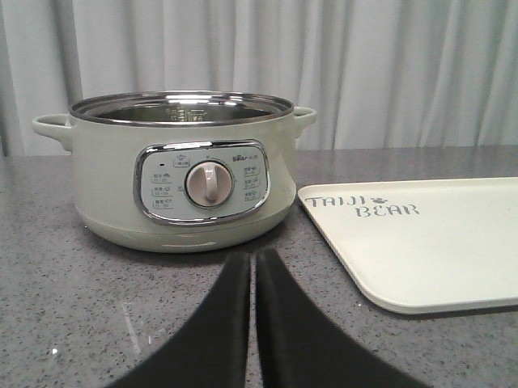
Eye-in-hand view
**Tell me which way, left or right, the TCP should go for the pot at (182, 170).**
Left, I think.

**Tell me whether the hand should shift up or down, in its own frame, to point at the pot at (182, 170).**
It's down in the gripper's frame.

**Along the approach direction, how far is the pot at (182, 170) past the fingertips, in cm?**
That'd be 21.4 cm.

